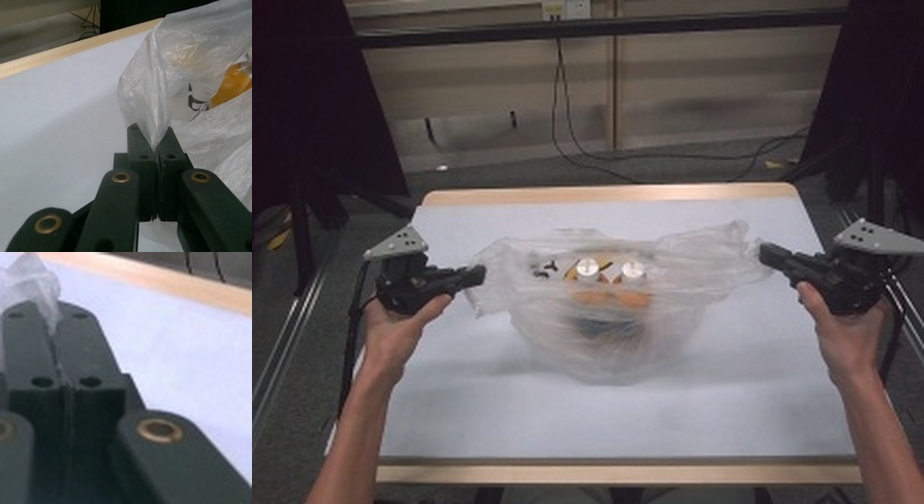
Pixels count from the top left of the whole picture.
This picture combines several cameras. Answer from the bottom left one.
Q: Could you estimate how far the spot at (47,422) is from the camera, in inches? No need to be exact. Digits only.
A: 3
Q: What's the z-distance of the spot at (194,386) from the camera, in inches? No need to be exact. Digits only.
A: 15
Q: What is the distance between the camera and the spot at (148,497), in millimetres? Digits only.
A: 66
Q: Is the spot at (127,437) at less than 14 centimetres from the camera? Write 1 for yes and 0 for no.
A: 1
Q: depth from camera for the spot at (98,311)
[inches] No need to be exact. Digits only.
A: 18
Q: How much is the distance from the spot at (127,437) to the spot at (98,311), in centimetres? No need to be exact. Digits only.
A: 38
